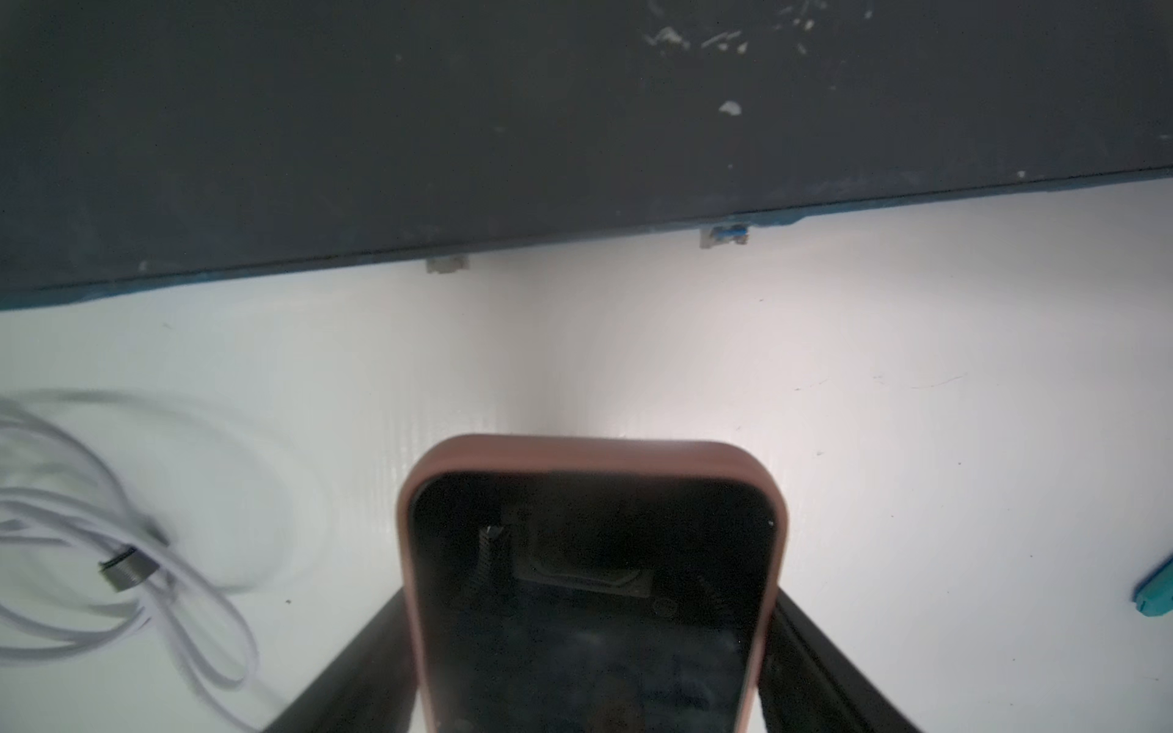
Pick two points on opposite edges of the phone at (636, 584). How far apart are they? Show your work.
Actual size ≈ 7.2 cm
Edge pixels: (405, 584), (776, 584)
Size in pixels = 776 − 405 = 371 px
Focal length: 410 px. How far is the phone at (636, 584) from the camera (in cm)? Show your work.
Distance = focal length × actual size / size in pixels = 410 × 7.2 / 371 = 8.0 cm
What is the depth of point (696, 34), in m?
0.110
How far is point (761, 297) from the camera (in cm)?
18.0
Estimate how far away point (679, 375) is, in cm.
18.6
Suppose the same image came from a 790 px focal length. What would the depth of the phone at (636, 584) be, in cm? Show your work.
Distance = focal length × actual size / size in pixels = 790 × 7.2 / 371 = 15.3 cm
